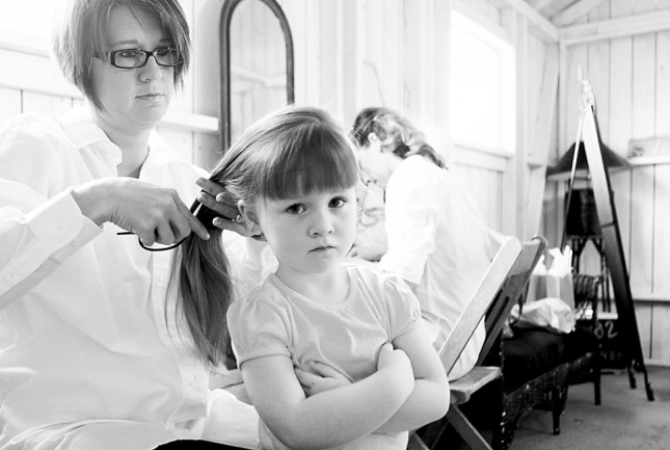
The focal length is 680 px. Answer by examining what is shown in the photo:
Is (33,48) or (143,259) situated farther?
(33,48)

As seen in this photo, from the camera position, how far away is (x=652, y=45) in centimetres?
383

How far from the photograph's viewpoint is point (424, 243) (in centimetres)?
226

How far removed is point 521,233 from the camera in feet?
15.2

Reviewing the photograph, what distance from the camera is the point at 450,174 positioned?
8.10ft

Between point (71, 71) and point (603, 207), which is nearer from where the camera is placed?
point (71, 71)

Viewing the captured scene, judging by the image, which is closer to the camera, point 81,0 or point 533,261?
point 81,0

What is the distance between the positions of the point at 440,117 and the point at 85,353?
289 centimetres

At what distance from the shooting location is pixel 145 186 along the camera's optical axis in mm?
835

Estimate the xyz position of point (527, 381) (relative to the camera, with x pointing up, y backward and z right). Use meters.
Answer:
(-0.61, -2.64, 0.75)

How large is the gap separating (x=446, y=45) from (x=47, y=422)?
3.16 m

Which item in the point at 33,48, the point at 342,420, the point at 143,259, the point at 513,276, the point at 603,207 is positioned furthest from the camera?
the point at 603,207

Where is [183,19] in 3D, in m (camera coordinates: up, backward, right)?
(0.32, -1.05, -0.23)

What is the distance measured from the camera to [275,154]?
915 millimetres

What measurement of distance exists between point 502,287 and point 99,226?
1.47m

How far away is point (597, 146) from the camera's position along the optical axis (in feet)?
13.6

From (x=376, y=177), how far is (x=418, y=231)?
33 cm

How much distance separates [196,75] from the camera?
2214mm

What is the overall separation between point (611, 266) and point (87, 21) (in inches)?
138

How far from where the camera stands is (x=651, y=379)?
376 centimetres

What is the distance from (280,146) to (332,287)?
22 cm

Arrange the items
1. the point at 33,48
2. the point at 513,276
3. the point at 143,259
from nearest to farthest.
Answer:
the point at 143,259 → the point at 33,48 → the point at 513,276

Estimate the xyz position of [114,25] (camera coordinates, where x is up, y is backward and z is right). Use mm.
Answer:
(295, -1003, -327)
